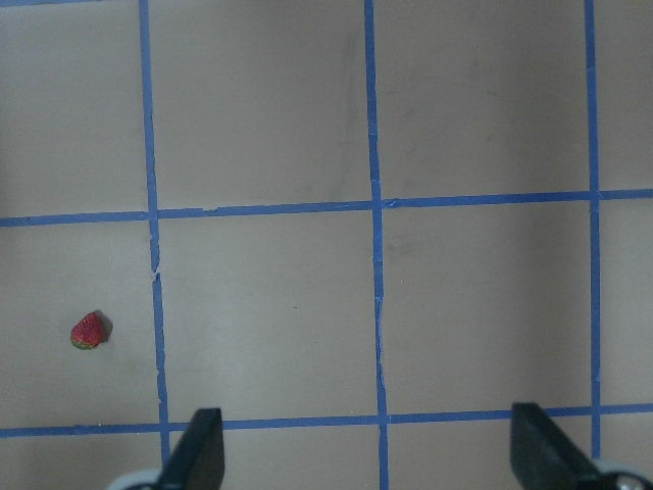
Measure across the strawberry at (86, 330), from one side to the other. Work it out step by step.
Physical size ≈ 3.1 cm
Edge pixels: (80, 320), (96, 345)
Size in the image = √((96 - 80)² + (345 - 320)²) = 30 px
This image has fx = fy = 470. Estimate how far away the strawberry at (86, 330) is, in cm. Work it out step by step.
Distance = focal length × physical size / size in the image = 470 × 3.1 / 30 = 48.6 cm
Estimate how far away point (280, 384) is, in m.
0.527
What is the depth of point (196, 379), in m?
0.527
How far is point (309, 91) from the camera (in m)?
0.510
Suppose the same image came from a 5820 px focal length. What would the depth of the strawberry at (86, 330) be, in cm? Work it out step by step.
Distance = focal length × physical size / size in the image = 5820 × 3.1 / 30 = 601.4 cm
